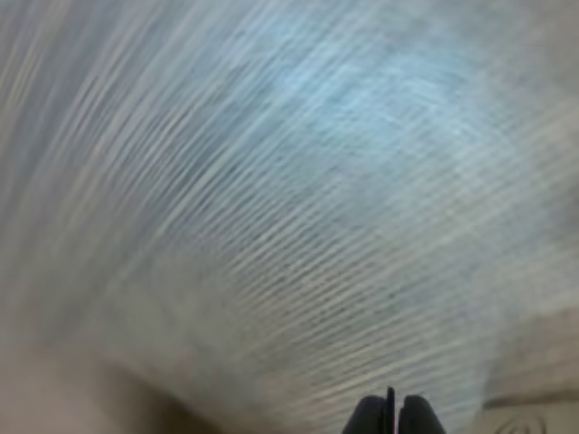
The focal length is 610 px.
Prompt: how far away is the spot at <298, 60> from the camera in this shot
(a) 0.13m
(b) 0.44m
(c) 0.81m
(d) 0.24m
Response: a

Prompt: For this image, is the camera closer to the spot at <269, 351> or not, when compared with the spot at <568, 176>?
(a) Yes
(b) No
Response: b

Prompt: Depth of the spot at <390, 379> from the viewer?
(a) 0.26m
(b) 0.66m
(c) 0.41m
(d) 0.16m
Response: d

